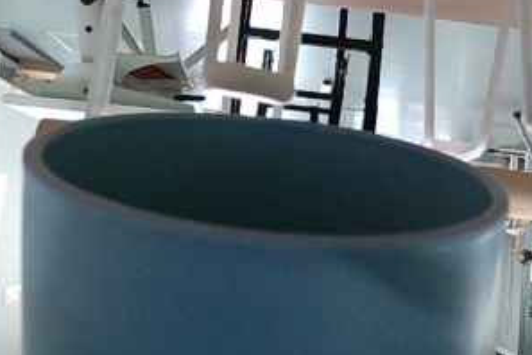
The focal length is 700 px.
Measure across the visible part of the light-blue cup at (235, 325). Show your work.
True size ≈ 6.2 cm
Endpoints: (24, 325), (482, 325)
Size in pixels = 482 - 24 = 458 px
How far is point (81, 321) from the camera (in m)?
0.083
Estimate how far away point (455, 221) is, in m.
0.120
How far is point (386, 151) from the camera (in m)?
0.132
